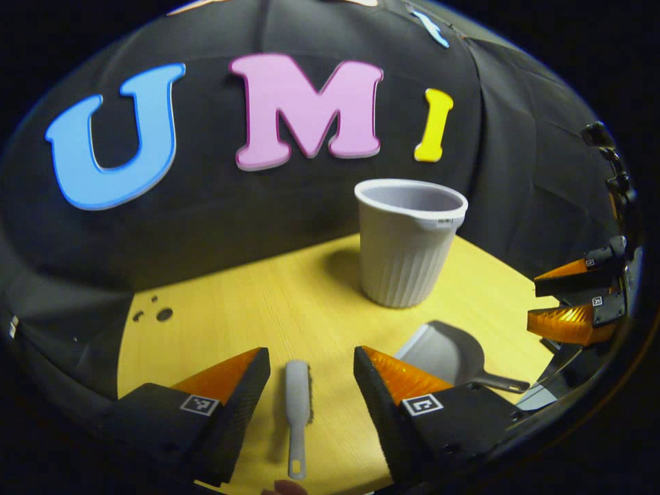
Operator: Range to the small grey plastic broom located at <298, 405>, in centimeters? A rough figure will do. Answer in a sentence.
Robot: Seen from the camera, the small grey plastic broom located at <298, 405> lies at a depth of 24 centimeters.
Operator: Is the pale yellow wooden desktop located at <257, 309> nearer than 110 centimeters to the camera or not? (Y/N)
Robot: Y
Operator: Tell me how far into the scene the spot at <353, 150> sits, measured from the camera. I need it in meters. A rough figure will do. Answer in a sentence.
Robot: The spot at <353, 150> lies at roughly 0.44 meters from the camera.
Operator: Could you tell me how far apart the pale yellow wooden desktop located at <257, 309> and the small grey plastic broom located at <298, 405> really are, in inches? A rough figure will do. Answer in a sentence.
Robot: The pale yellow wooden desktop located at <257, 309> and the small grey plastic broom located at <298, 405> sit about 11 inches from each other.
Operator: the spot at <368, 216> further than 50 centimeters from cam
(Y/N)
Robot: N
